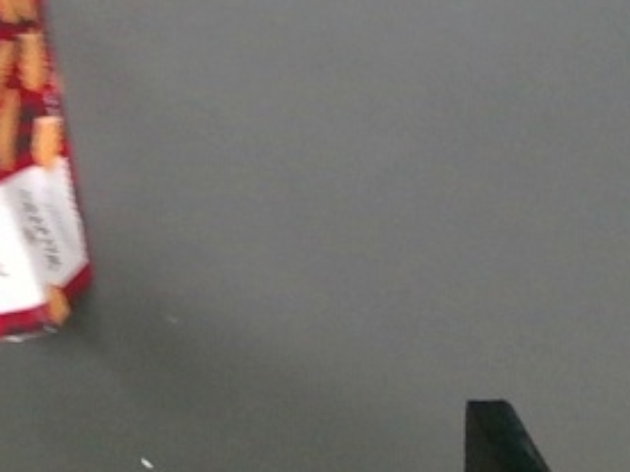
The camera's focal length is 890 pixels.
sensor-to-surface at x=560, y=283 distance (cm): 63.7
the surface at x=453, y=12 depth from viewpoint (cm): 58.5
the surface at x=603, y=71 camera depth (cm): 60.1
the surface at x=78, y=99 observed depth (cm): 58.6
